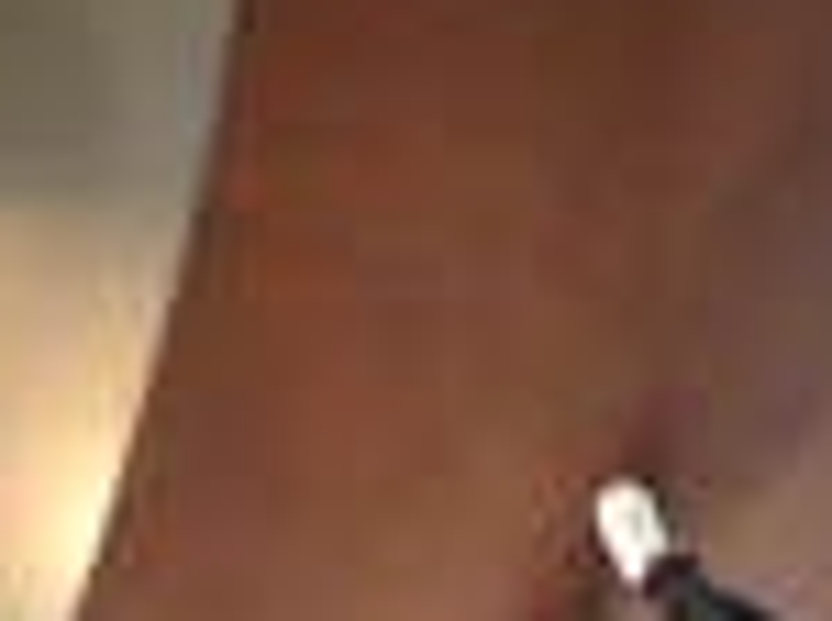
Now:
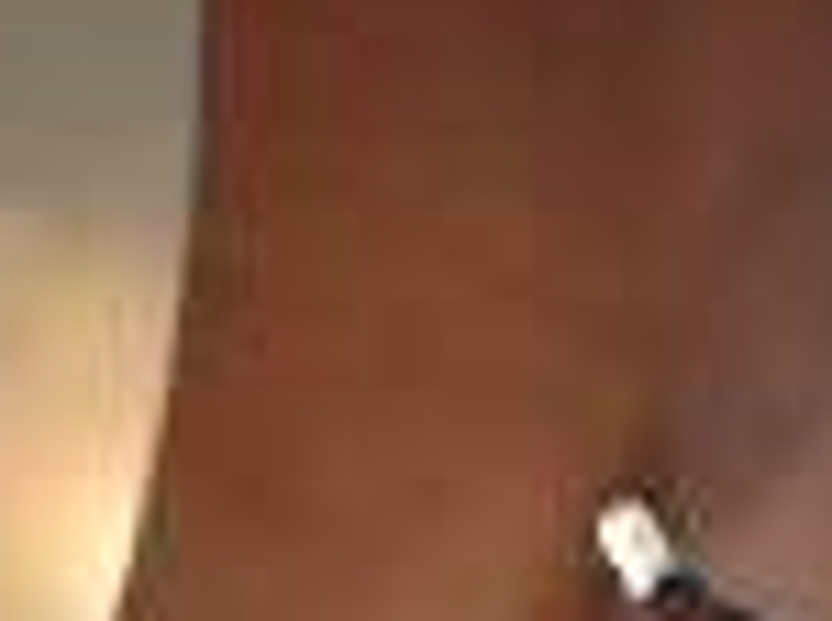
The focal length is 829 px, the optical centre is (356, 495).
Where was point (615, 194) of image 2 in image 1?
[631, 164]
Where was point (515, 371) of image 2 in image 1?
[520, 342]
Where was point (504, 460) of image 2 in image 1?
[503, 433]
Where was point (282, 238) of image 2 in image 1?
[286, 188]
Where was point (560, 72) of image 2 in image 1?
[582, 33]
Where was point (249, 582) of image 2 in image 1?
[235, 550]
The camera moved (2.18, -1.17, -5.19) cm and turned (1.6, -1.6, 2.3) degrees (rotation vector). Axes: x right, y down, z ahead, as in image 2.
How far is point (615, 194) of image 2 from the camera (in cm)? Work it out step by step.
Same point in image 1: (631, 164)
Lens distortion: too large to triangulate
Depth: about 120.8 cm
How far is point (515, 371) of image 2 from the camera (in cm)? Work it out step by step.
Same point in image 1: (520, 342)
Lens distortion: small
Without the rotation = (520, 342) rotated by (-1.6, 1.6, -2.3) degrees = (537, 358)
Parallax in x = 537 - 515 = 22 px
Pixels from centre = 537 - 356 = 181 px
Depth = (focal length * move right - pixels from centre * move ahead) / parallax = (829 * 2.18 - 181 * (-5.19)) / 22 = (1807.22 - (-939.39)) / 22 = 2746.61 / 22 = 124.8 cm
